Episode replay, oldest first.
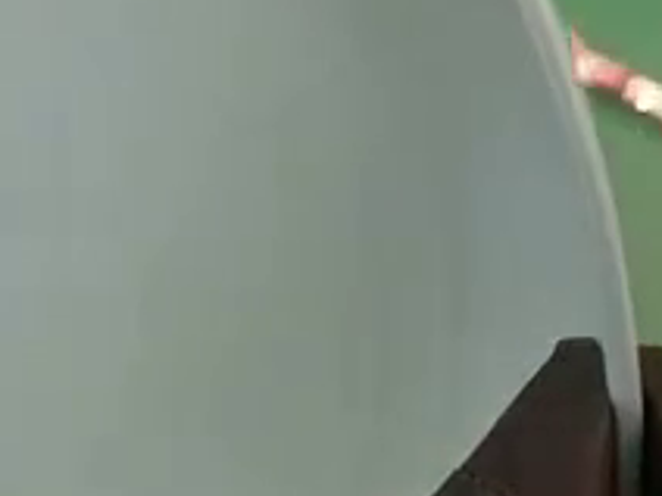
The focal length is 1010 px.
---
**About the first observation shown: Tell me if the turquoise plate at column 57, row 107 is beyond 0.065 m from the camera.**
Yes.

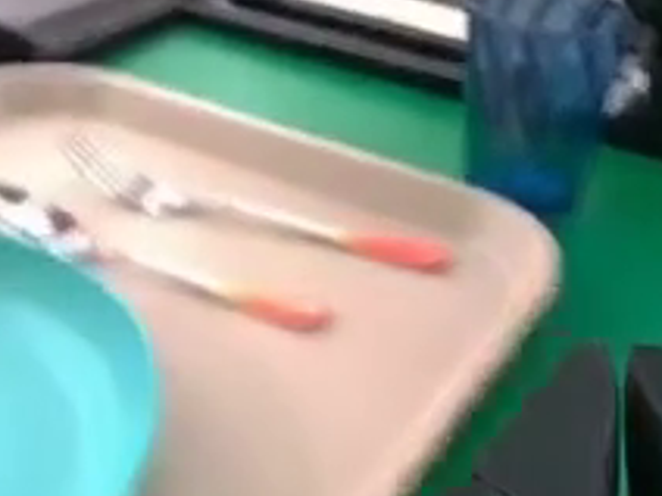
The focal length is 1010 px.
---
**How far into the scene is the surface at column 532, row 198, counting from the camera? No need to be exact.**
Roughly 0.54 m.

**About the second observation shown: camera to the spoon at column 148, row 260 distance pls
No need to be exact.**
Roughly 0.49 m.

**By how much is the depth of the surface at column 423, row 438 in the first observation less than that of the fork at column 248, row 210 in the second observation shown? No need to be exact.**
0.40 m.

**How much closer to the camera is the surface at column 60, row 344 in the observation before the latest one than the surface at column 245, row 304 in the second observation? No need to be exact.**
0.31 m.

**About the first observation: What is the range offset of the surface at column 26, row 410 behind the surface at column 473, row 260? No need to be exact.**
Roughly 0.04 m.

